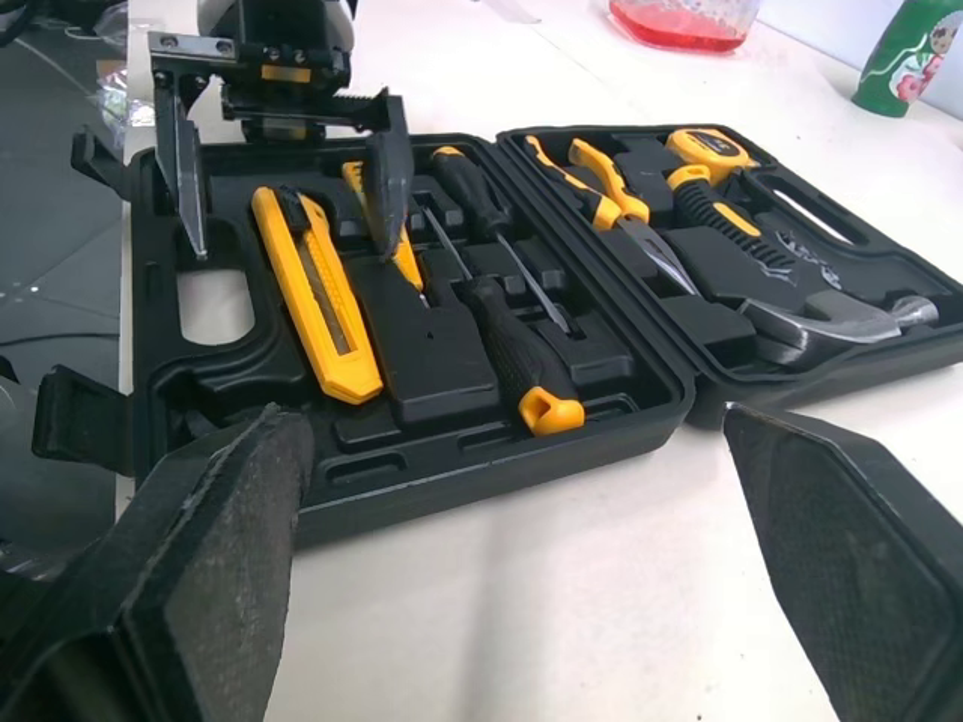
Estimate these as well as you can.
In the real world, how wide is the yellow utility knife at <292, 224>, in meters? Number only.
0.027

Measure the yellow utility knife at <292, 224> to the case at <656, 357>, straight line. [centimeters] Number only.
16.3

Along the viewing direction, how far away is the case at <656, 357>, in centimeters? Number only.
23.3

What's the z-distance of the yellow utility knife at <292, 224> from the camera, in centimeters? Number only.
25.6

